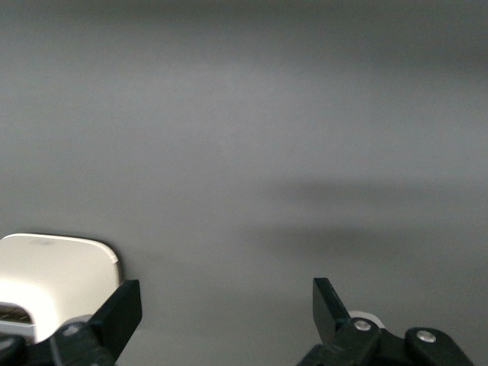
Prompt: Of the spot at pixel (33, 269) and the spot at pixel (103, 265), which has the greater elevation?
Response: spot at pixel (33, 269)

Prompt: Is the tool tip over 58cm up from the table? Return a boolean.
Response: False.

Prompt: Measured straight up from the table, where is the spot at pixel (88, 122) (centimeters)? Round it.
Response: 0

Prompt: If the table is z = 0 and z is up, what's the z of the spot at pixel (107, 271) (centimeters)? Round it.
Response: 4

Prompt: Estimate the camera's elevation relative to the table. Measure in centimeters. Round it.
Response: 46

